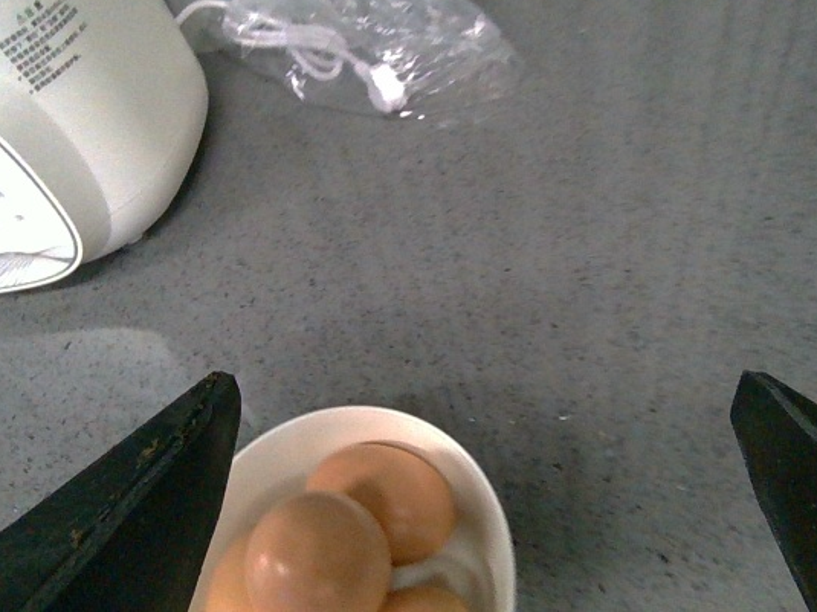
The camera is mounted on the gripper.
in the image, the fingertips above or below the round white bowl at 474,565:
above
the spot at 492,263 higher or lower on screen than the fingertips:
higher
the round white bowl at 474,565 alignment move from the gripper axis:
0.009 m right, then 0.127 m down
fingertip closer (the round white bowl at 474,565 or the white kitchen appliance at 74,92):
the round white bowl
